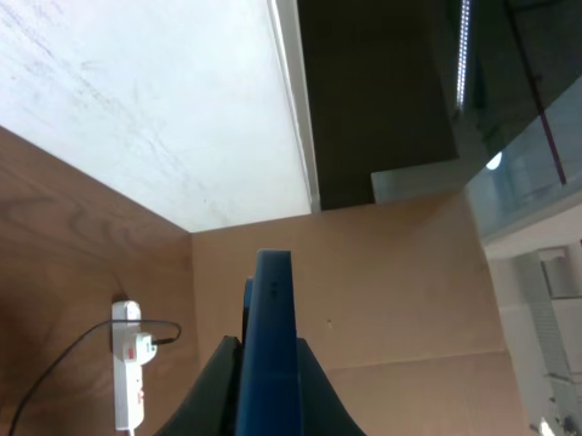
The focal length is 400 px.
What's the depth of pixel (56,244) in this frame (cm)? Close to 54.0 cm.
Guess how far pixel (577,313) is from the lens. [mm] It's 2764 mm away.
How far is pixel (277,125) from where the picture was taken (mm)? 572 mm or so.
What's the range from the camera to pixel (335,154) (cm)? The depth is 108.2 cm.
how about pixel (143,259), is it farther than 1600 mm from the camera nope
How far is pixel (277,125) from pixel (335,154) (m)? About 0.531 m apart.
